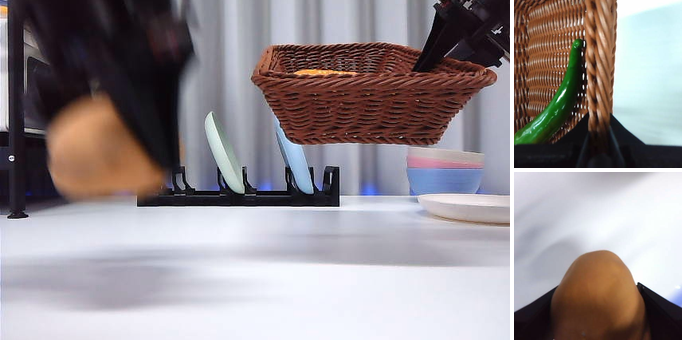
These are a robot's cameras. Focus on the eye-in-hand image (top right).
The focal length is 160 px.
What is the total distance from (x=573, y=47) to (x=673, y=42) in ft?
0.669

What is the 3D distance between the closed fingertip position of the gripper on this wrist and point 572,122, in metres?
0.080

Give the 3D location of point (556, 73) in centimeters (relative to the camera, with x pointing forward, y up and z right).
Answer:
(21.0, 1.4, -5.6)

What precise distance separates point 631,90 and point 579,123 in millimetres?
220

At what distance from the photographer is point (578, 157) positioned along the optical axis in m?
0.075

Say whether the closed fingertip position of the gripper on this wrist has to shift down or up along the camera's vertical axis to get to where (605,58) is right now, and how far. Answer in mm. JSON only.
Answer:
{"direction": "up", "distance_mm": 45}

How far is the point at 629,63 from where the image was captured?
330 mm

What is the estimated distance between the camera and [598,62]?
97 mm

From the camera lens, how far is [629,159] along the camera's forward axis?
6.8cm

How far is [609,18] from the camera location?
0.094 metres

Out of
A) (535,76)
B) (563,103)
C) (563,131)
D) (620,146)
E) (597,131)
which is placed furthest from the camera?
(535,76)

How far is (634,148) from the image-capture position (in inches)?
2.45

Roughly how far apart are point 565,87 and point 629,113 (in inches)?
6.63

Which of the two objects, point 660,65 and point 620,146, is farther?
point 660,65

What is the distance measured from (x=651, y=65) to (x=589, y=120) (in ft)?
0.767

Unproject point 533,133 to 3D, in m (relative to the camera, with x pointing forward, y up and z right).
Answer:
(0.163, -0.051, -0.066)

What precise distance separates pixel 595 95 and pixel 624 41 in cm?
28.2

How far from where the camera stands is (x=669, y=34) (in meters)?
0.300

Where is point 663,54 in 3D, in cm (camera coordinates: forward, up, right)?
(29.5, 5.5, 12.2)

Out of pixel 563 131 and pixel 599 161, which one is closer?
pixel 599 161

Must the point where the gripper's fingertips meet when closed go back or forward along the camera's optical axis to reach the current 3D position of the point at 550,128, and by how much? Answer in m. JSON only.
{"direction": "forward", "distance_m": 0.041}

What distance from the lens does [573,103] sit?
17.2cm

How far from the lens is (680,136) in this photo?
0.793 feet

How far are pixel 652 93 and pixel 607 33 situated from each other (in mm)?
217

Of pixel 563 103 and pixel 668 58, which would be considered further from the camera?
pixel 668 58

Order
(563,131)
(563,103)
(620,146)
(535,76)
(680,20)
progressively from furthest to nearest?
(680,20)
(535,76)
(563,131)
(563,103)
(620,146)

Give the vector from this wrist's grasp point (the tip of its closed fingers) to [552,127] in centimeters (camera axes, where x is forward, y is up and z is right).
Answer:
(4.1, -1.6, -4.8)
